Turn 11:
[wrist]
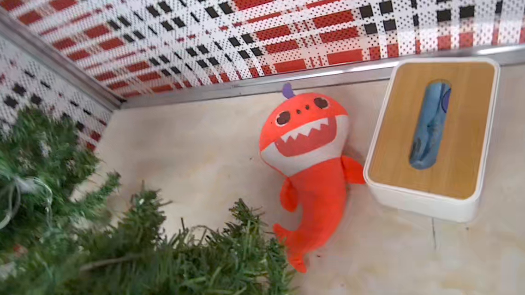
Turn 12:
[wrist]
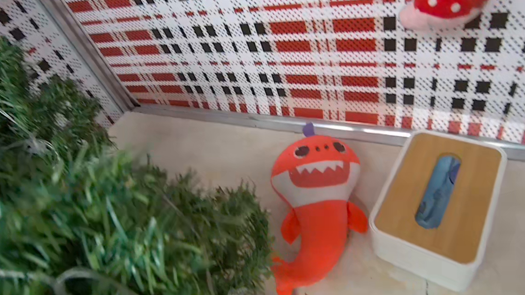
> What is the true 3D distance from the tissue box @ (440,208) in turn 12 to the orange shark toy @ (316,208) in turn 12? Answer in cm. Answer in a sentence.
distance from the tissue box @ (440,208) in turn 12 to the orange shark toy @ (316,208) in turn 12 is roughly 15.2 cm
